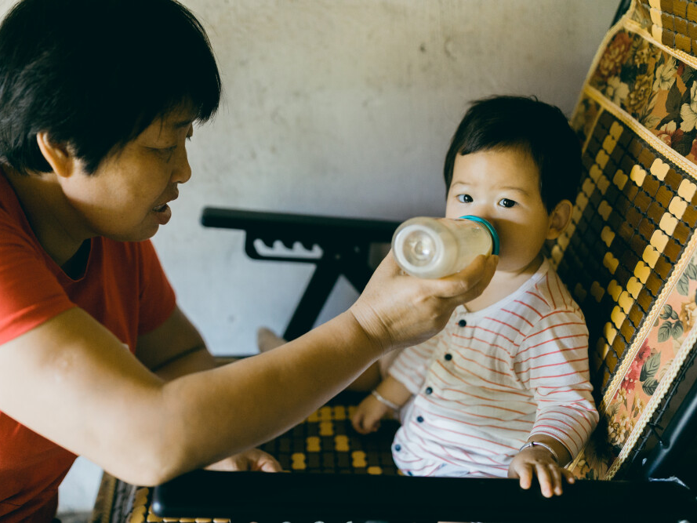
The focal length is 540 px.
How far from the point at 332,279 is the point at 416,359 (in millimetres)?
244

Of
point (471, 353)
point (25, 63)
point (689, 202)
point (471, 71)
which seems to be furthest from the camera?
point (471, 71)

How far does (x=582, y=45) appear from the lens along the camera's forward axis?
110 cm

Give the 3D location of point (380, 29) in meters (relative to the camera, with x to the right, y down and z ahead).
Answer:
(0.06, -0.46, 1.06)

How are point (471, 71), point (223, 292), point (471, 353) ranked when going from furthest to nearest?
point (223, 292)
point (471, 71)
point (471, 353)

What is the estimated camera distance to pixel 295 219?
104cm

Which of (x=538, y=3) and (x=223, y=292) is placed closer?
(x=538, y=3)

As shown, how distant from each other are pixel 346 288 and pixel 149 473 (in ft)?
2.69

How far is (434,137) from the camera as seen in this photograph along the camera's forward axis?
1.18 metres

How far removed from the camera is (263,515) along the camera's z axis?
1.83ft

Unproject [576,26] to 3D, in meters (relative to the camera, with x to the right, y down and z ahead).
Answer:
(0.46, -0.47, 1.08)

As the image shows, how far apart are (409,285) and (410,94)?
63 centimetres

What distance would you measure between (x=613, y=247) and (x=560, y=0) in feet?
1.72

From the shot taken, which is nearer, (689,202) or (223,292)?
(689,202)

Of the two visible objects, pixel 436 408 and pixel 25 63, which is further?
pixel 436 408

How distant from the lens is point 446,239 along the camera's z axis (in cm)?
59

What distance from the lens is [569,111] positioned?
116 centimetres

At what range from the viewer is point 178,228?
122 centimetres

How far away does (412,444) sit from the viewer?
979mm

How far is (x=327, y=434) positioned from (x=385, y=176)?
571mm

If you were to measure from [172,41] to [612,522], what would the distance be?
0.76 metres

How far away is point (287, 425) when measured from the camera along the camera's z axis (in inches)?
23.4

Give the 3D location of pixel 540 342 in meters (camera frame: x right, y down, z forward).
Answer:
(0.30, 0.13, 0.85)
